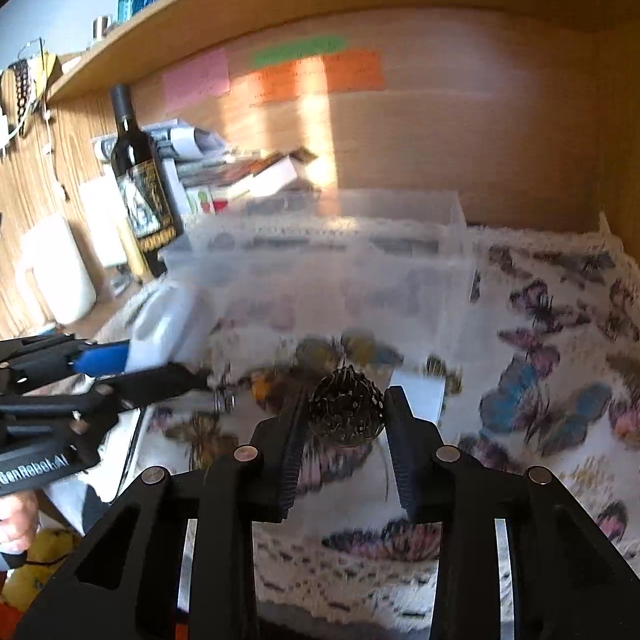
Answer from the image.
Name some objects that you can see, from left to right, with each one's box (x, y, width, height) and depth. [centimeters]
dark wine bottle: [111, 84, 72, 193]; 28.1 cm
clear plastic box: [160, 190, 314, 167]; 31.3 cm
orange sticky note: [232, 50, 153, 55]; 31.7 cm

